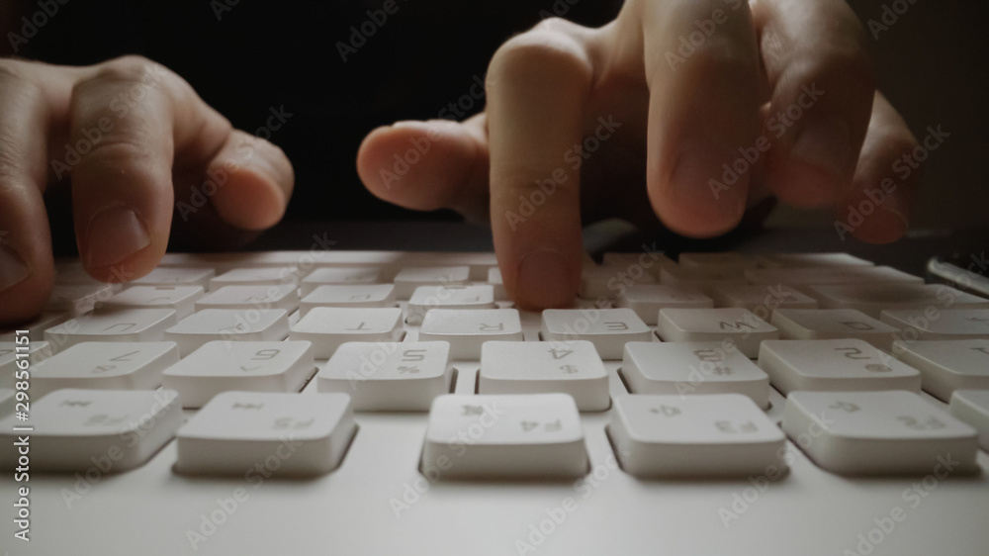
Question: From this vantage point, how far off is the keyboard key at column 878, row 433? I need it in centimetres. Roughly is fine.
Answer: 5 centimeters

